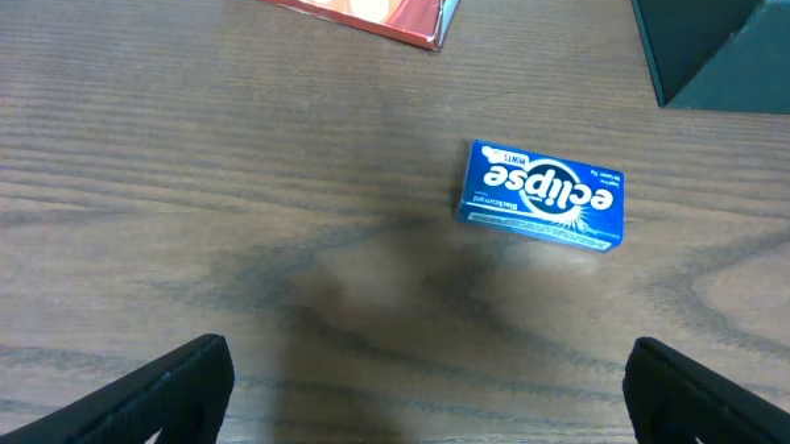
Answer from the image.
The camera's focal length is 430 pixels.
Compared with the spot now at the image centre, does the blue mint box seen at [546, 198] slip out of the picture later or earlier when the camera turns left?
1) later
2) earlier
2) earlier

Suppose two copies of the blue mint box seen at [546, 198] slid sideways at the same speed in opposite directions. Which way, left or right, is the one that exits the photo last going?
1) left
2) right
1) left

